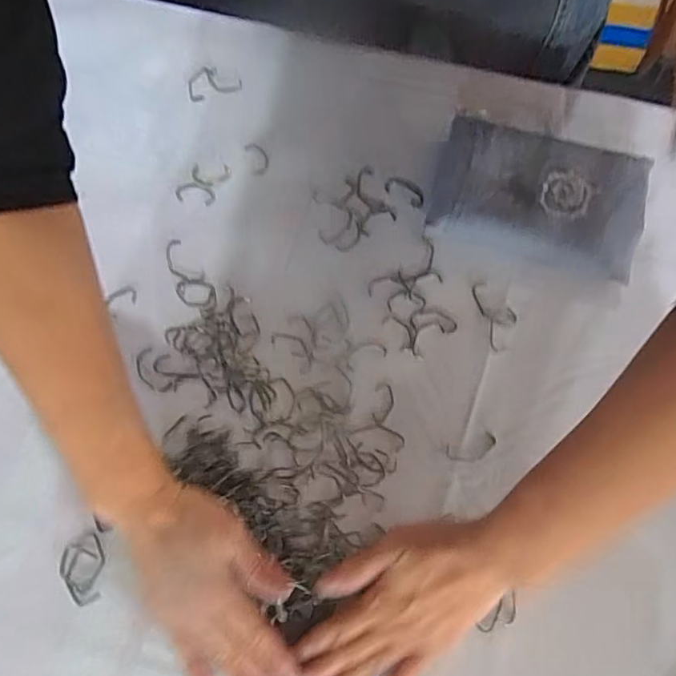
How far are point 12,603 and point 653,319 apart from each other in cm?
50.8

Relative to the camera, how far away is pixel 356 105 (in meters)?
0.511

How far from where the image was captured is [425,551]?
309mm

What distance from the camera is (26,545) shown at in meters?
0.384

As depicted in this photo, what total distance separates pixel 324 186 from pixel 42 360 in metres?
0.263

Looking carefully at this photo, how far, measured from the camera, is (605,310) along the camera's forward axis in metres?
0.422

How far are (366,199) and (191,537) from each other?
12.05 inches

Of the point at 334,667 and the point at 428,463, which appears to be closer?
the point at 334,667

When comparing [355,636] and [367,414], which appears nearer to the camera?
[355,636]

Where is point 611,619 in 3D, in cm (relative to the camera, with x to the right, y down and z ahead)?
(18.8, 19.2, 33.1)

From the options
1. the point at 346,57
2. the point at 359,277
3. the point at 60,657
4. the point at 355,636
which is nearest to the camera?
the point at 355,636

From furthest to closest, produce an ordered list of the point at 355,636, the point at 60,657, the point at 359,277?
the point at 359,277, the point at 60,657, the point at 355,636

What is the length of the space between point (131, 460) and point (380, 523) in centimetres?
16.9

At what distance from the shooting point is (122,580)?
370mm

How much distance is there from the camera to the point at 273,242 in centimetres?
46.6

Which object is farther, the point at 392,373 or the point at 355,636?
the point at 392,373

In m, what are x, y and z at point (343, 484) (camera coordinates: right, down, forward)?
(0.005, 0.107, 0.383)

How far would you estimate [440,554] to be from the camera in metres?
0.305

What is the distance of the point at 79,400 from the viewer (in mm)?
333

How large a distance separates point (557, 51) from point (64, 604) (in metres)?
0.630

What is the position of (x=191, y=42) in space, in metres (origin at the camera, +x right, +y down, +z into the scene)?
(-0.127, -0.257, 0.548)

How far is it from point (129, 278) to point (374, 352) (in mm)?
204

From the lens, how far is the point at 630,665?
0.319 m
